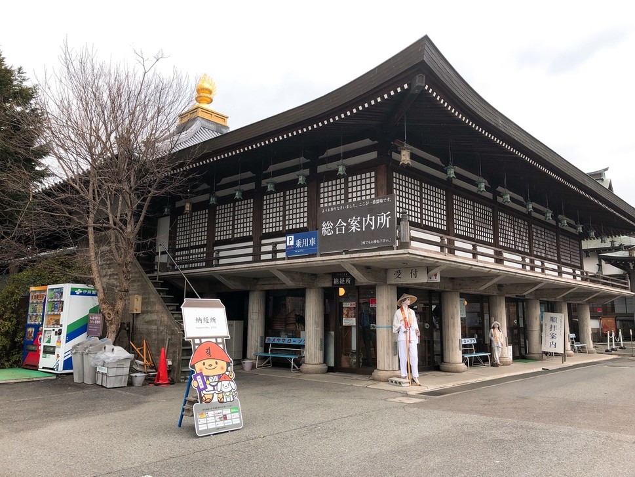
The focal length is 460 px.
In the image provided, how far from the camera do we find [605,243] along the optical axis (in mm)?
30345

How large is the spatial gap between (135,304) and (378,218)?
778cm

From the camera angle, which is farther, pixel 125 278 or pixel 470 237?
pixel 470 237

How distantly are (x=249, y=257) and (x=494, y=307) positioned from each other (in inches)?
369

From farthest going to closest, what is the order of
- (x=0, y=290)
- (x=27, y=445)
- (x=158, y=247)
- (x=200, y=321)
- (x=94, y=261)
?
(x=158, y=247) > (x=0, y=290) > (x=94, y=261) > (x=200, y=321) > (x=27, y=445)

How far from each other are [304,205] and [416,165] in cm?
359

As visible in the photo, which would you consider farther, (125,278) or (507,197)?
(507,197)

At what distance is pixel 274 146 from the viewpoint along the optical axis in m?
13.4

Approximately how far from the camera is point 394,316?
12303mm

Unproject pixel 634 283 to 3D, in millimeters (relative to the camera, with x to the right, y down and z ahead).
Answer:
(22961, 3271, 33264)

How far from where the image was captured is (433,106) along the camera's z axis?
10842 mm

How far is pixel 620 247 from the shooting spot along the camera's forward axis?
26097mm

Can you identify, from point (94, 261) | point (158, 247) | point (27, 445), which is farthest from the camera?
point (158, 247)

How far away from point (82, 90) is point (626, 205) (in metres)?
22.6

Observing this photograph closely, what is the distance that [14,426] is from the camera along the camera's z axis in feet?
23.8

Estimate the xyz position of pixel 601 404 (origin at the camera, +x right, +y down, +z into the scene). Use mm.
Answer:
(5676, 3315, 9191)

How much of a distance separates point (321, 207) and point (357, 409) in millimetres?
5548

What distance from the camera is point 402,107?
10717 millimetres

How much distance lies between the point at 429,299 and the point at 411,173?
438 centimetres

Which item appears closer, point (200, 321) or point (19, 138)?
point (200, 321)

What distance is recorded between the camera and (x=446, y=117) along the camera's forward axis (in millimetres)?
11404

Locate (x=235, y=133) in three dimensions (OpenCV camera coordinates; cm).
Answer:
(-248, -318, 1394)

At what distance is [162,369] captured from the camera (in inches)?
459
